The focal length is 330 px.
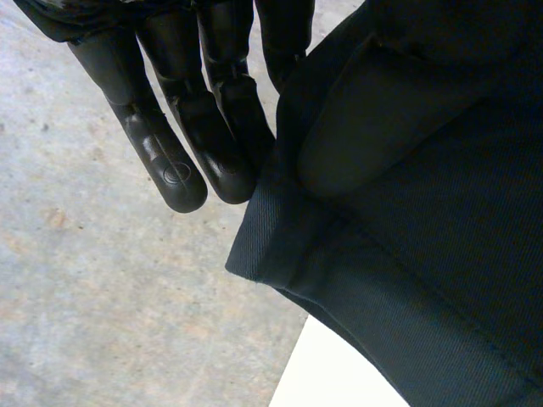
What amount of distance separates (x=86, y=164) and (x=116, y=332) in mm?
257

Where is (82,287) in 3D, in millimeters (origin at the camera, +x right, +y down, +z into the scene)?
(-280, 121, 488)

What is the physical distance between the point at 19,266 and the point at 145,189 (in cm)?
20.9

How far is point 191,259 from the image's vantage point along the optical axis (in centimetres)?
51.1

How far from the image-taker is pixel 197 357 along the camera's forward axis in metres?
0.503

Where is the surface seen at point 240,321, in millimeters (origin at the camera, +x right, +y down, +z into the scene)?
(-49, 179, 514)

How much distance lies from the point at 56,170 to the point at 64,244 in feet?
0.369

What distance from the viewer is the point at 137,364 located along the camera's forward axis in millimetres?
491

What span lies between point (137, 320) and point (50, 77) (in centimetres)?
39.2

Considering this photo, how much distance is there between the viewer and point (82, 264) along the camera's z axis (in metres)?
0.491

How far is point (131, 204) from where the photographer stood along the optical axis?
0.505 meters

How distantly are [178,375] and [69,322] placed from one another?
0.178m

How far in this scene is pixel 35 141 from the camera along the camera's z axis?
0.493 m

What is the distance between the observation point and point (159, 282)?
1.650 feet

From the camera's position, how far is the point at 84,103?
506mm

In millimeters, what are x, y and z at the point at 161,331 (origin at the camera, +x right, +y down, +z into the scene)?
(-166, 189, 499)

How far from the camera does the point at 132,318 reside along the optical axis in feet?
1.623

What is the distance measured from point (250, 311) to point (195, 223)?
162mm
